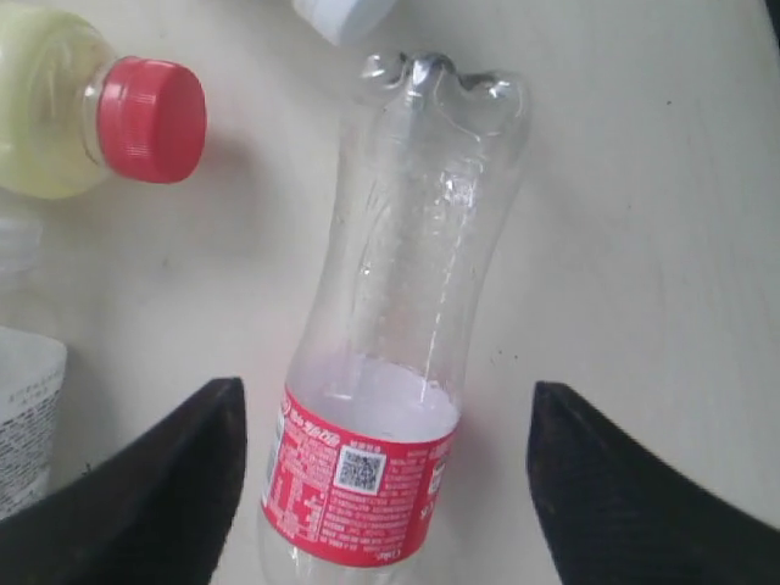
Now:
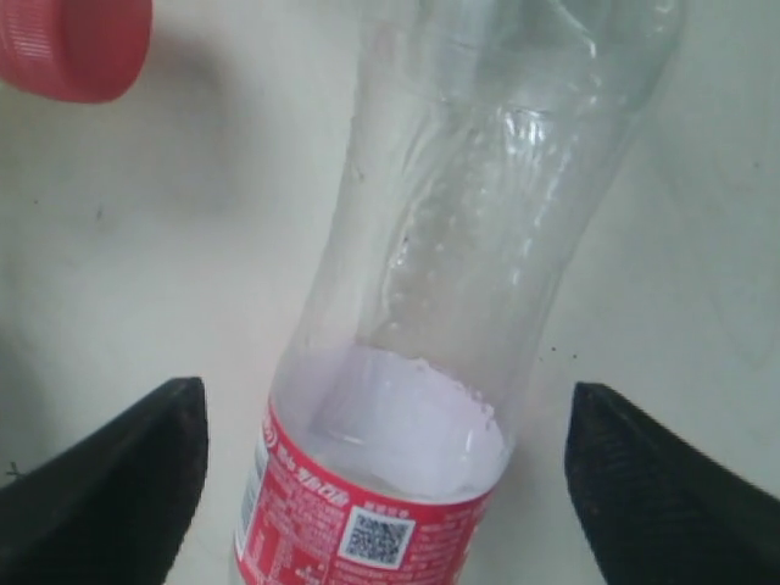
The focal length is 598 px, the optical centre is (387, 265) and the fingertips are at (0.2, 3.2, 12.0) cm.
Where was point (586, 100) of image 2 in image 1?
[476, 166]
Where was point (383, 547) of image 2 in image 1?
[364, 476]
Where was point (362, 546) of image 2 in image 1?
[350, 476]
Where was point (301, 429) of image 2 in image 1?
[307, 396]
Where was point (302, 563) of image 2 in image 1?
[309, 495]
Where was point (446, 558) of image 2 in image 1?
[412, 491]
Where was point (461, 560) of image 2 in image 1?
[426, 499]
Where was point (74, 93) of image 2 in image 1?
[158, 176]
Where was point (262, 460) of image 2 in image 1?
[280, 426]
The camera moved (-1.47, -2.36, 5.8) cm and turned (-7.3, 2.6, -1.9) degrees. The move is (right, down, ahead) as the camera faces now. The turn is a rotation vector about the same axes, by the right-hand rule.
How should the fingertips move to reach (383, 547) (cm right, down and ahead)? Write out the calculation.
In image 1: (364, 476)
Lens distortion: small
With the camera's turn undone = (364, 476) rotated by (7.3, -2.6, 1.9) degrees = (332, 393)
Parallax in y = 393 − 547 = -154 px
Pixels from centre = 393 − 265 = 128 px
Depth = (focal length × move down − pixels from centre × move ahead) / parallax = (598 × (-2.36) − 128 × 5.8) / (-154) = (-1411.28 − 742.4) / (-154) = -2153.68 / (-154) = 14.0 cm
Right of the camera = (x − centre x) × depth / focal length = (383 − 387) × 14.0 / 598 = -0.1 cm
Down from the camera = (y − centre y) × depth / focal length = (547 − 265) × 14.0 / 598 = 6.6 cm
Offset = (right, down, depth) − fingertips = (-0.1, 6.6, 14.0) − (0.2, 3.2, 12.0) = (-0.3, 3.4, 2.0) cm
If I closed now, would that point be between the fingertips? no
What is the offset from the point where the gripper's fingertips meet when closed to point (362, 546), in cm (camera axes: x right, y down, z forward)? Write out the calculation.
In image 1: (350, 476)
Lens distortion: small
With the camera's turn undone = (350, 476) rotated by (7.3, -2.6, 1.9) degrees = (319, 393)
Parallax in y = 393 − 546 = -153 px
Pixels from centre = 393 − 265 = 128 px
Depth = (focal length × move down − pixels from centre × move ahead) / parallax = (598 × (-2.36) − 128 × 5.8) / (-153) = (-1411.28 − 742.4) / (-153) = -2153.68 / (-153) = 14.1 cm
Right of the camera = (x − centre x) × depth / focal length = (362 − 387) × 14.1 / 598 = -0.6 cm
Down from the camera = (y − centre y) × depth / focal length = (546 − 265) × 14.1 / 598 = 6.6 cm
Offset = (right, down, depth) − fingertips = (-0.6, 6.6, 14.1) − (0.2, 3.2, 12.0) = (-0.8, 3.4, 2.1) cm
If I closed now, would that point be between the fingertips? no
